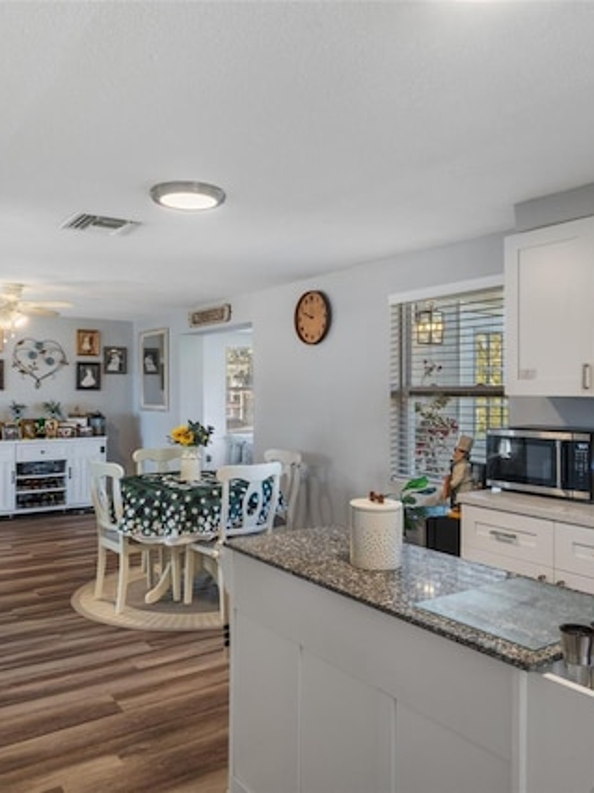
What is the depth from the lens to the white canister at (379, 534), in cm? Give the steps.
Edges: (369, 497), (369, 570)
Actual size across the line of sight ≈ 19.3 cm
Apparent size = 570 − 497 = 73 px
Focal length ≈ 650 px
Distance = focal length × actual size / apparent size = 650 × 19.3 / 73 = 171.8 cm
